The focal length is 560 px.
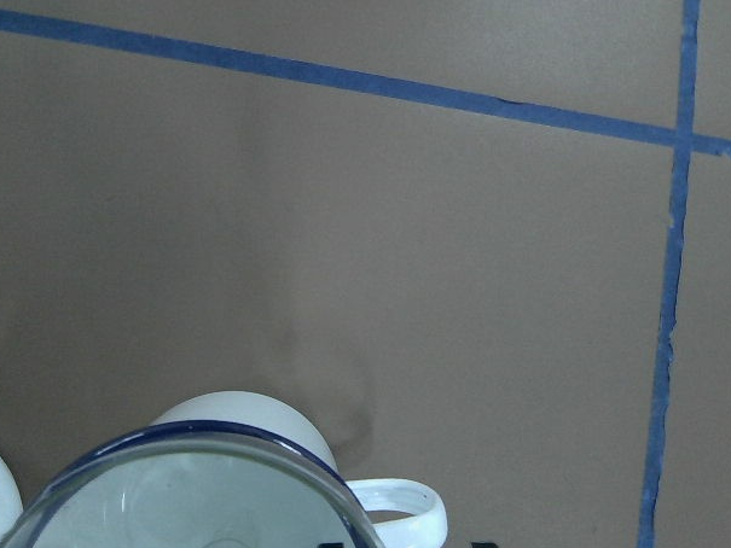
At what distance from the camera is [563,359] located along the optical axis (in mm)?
275

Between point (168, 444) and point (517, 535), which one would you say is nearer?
point (168, 444)

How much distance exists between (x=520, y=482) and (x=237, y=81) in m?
0.232

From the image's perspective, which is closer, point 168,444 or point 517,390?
point 168,444

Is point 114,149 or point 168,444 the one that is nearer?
point 168,444

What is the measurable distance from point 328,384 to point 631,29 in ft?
0.773

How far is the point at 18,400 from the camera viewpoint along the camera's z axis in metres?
0.245

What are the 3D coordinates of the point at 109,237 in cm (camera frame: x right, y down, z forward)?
(-11.5, -1.7, 25.3)

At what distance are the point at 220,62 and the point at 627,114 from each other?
0.665 feet

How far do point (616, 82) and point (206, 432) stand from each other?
0.836 ft

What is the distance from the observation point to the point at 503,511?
0.878 feet

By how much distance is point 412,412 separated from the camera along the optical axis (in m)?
0.265

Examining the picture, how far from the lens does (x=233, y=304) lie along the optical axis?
0.845 feet

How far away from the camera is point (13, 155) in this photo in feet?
0.818

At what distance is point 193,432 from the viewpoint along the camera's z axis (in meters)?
0.175

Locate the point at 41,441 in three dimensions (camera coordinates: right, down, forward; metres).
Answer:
(-0.141, 0.073, 0.245)

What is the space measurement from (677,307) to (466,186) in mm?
123

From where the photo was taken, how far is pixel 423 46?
273mm

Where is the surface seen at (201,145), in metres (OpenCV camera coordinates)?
(-0.076, -0.059, 0.259)

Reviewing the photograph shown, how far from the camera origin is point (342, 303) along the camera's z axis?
0.263 m

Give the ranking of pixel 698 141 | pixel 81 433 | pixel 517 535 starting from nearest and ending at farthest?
pixel 81 433 < pixel 517 535 < pixel 698 141

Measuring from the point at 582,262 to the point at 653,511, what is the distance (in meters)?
0.128

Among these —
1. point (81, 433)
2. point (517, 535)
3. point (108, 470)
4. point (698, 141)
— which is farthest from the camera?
point (698, 141)
